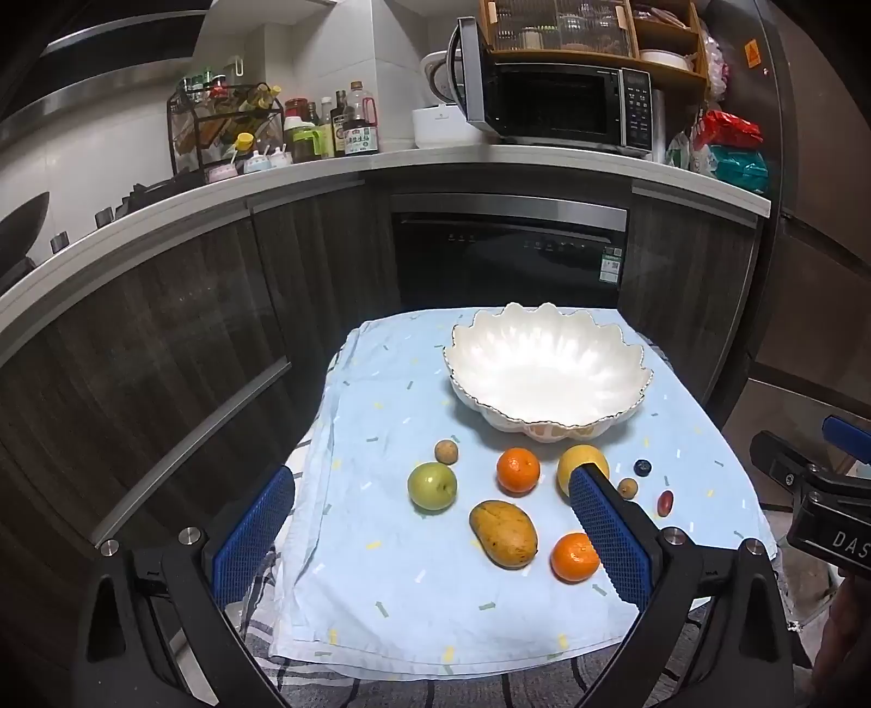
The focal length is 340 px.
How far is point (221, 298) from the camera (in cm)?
49.6
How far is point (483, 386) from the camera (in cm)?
46.1
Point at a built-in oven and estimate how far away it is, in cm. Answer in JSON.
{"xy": [464, 249], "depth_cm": 78.8}
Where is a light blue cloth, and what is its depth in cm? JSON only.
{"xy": [385, 591], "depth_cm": 24.6}
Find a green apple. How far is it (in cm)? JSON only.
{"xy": [430, 482], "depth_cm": 30.0}
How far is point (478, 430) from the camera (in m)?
0.408
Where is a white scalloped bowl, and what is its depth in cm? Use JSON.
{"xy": [549, 374], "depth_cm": 47.9}
